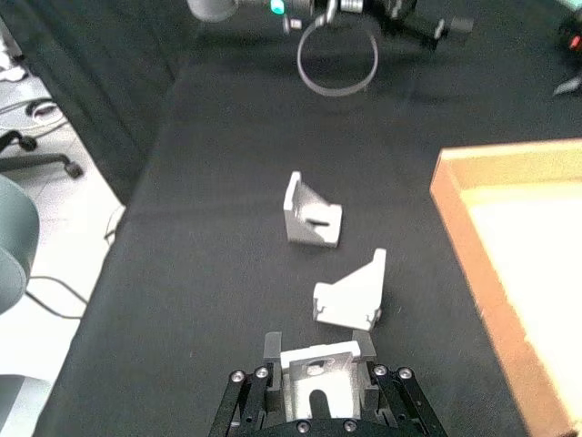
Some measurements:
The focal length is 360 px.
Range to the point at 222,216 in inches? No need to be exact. 12 in
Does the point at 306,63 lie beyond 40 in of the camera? no
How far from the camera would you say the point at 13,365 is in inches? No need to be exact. 37 in
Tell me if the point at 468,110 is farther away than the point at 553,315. yes
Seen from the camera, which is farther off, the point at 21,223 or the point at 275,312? the point at 21,223
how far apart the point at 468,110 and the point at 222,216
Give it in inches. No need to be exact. 11 in
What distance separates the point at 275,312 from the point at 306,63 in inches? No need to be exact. 14 in
